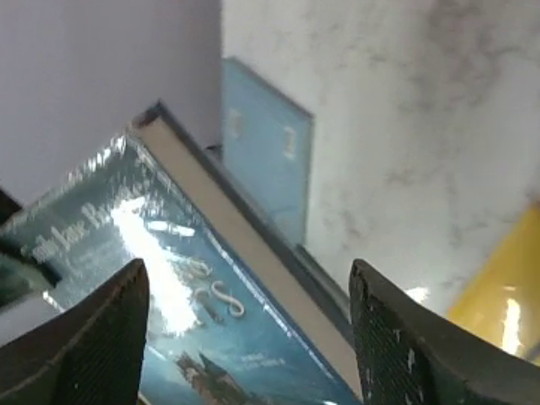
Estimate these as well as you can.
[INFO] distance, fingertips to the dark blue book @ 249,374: 114 millimeters
